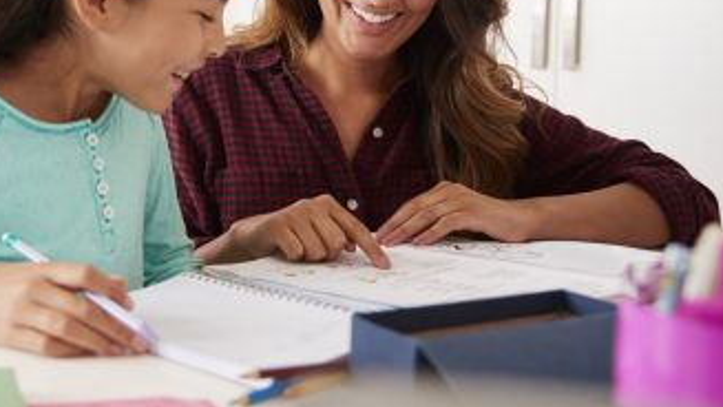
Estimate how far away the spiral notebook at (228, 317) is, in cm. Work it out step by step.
Opposite edges: (131, 296), (349, 352)
Actual size across the line of sight ≈ 17.7 cm
Size in pixels = √((349 − 131)² + (352 − 296)²) = 225 px
Focal length ≈ 1100 px
Depth = focal length × actual size / size in pixels = 1100 × 17.7 / 225 = 86.5 cm
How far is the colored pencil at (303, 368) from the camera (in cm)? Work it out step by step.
Opposite edges: (258, 376), (348, 362)
Actual size across the line of sight ≈ 5.9 cm
Size in pixels = √((348 − 258)² + (376 − 362)²) = 91 px
Depth = focal length × actual size / size in pixels = 1100 × 5.9 / 91 = 71.3 cm
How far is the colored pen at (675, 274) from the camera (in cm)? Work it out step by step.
Opposite edges: (680, 244), (664, 312)
Actual size across the line of sight ≈ 2.9 cm
Size in pixels = √((680 − 664)² + (312 − 244)²) = 70 px
Depth = focal length × actual size / size in pixels = 1100 × 2.9 / 70 = 45.6 cm
